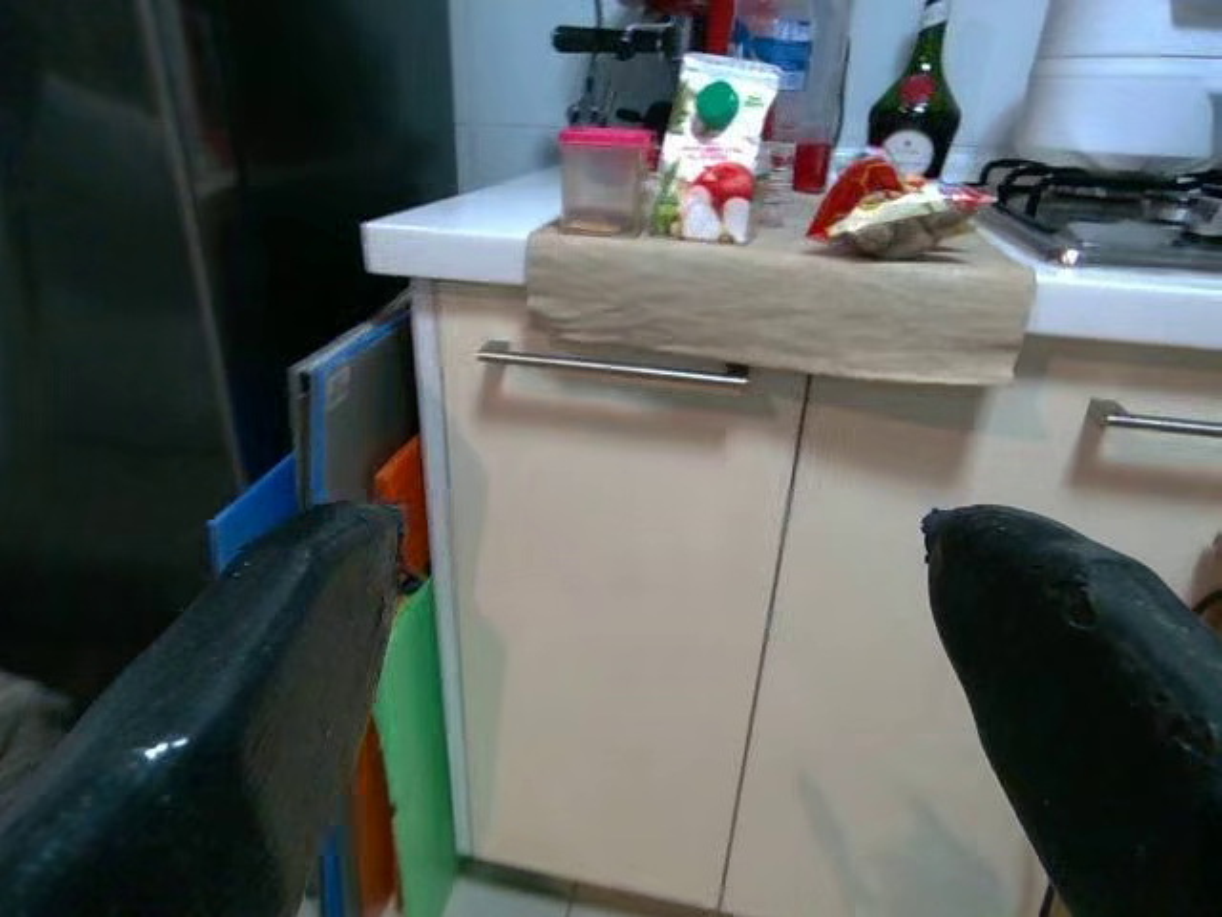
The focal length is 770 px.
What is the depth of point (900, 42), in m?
0.841
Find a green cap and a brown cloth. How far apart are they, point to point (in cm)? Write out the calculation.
Green cap: pixel (716, 104), depth ≈ 51.2 cm
Brown cloth: pixel (785, 298), depth ≈ 52.3 cm
Difference across the image ≈ 13.7 cm
Depth difference = 52.3 − 51.2 = 1.1 cm
Straight-line distance = √(difference across the image² + depth difference²) = √(13.7² + 1.1²) = 13.7 cm
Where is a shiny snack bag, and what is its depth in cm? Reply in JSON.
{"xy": [886, 207], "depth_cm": 48.0}
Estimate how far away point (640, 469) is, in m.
0.626
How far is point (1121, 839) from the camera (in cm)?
6.6
